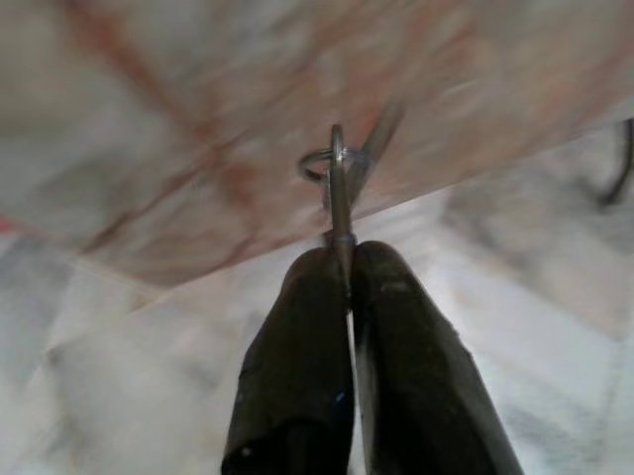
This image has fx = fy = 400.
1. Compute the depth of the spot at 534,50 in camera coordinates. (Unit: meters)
0.286 meters
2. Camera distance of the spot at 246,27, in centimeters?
19.4 centimeters
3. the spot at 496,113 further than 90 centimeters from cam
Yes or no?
No
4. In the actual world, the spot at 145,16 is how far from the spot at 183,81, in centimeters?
4.0 centimeters
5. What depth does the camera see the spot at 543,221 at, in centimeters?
78.9 centimeters
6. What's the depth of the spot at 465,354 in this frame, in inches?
2.6 inches
